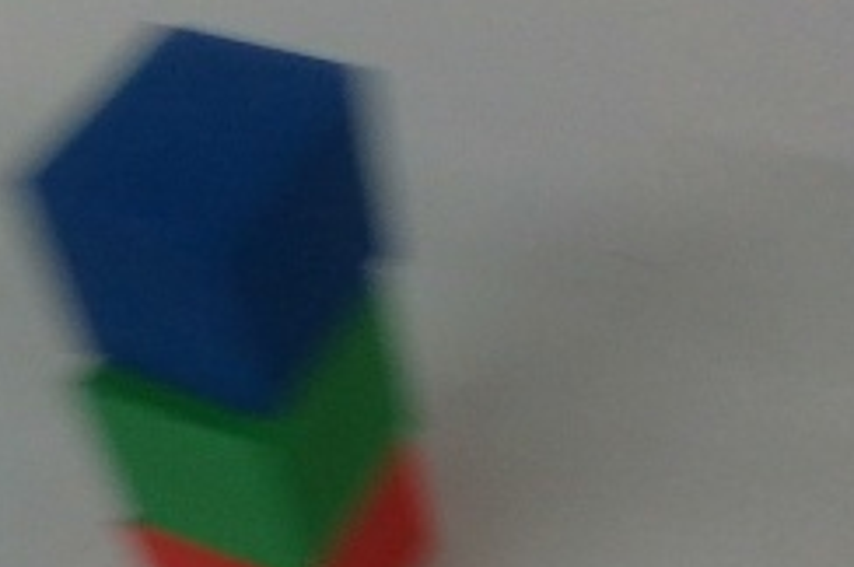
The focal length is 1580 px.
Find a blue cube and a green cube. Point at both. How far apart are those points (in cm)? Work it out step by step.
Blue cube: at (201, 190), depth: about 28.8 cm
Green cube: at (246, 481), depth: about 32.7 cm
Difference in the image plane: about 5.5 cm
Depth difference = 32.7 - 28.8 = 3.9 cm
Distance = sqrt(difference in the image plane^2 + depth difference^2) = sqrt(5.5^2 + 3.9^2) = 6.7 cm
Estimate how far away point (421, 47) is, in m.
0.531
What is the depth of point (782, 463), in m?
0.399
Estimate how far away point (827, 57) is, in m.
0.483
